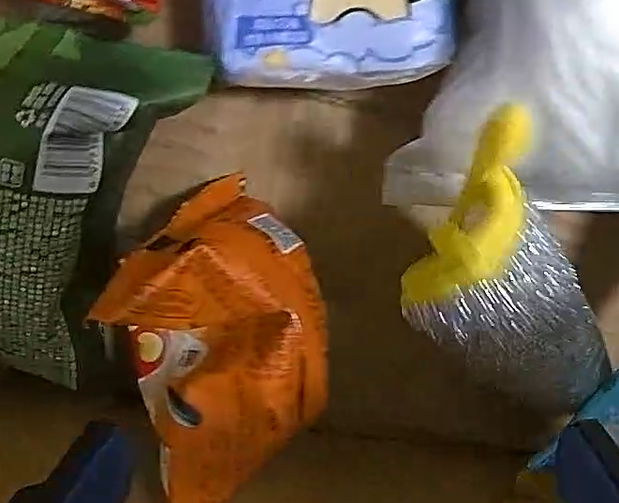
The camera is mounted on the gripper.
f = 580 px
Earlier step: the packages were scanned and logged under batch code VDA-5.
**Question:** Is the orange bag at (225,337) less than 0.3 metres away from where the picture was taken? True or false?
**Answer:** true

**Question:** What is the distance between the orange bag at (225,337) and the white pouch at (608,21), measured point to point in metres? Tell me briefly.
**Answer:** Estimated: 0.129 metres.

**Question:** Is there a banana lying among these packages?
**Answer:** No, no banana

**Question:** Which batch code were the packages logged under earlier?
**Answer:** VDA-5

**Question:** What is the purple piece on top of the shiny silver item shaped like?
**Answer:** It's yellow, not purple; an irregular knobbly shape

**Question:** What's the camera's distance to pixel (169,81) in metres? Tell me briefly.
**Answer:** About 0.138 metres.

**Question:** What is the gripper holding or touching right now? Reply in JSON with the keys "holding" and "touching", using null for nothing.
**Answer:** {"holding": null, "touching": null}

